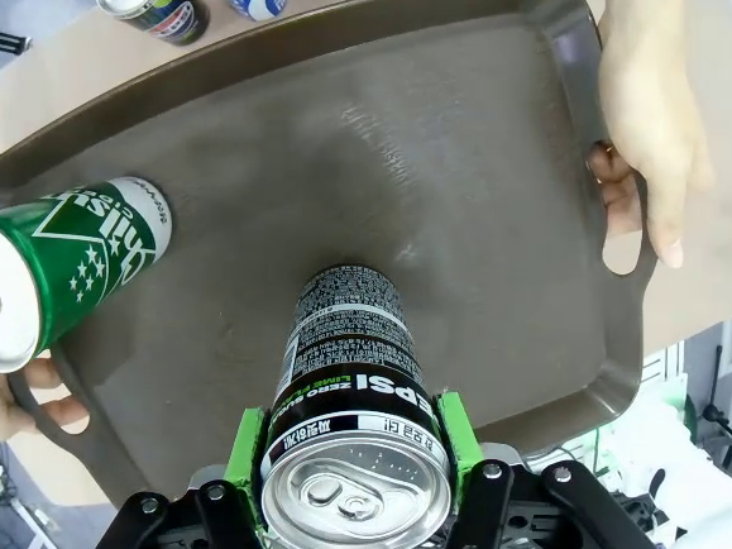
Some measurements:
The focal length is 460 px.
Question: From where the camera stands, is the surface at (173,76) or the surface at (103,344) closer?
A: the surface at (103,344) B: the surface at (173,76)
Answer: B: the surface at (173,76)

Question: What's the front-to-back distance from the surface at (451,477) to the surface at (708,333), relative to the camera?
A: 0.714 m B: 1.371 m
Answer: B: 1.371 m

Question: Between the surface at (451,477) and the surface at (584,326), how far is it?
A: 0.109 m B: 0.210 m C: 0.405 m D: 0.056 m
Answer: B: 0.210 m

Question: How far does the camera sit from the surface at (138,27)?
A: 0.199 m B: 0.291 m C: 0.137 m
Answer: B: 0.291 m

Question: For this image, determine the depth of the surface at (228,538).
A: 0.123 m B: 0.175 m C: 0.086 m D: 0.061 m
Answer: C: 0.086 m

